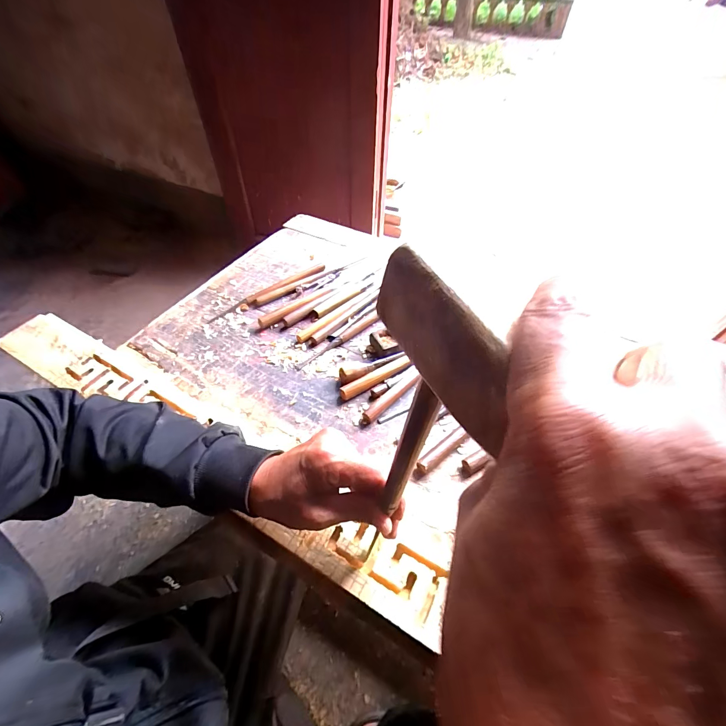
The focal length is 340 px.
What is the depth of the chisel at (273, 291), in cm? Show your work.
Endpoints: (207, 323), (325, 266)
Real span ≈ 24.6 cm
Apparent span = √((325 - 207)² + (323 - 266)²) = 131 px
Depth = focal length × real span / apparent span = 340 × 24.6 / 131 = 63.8 cm
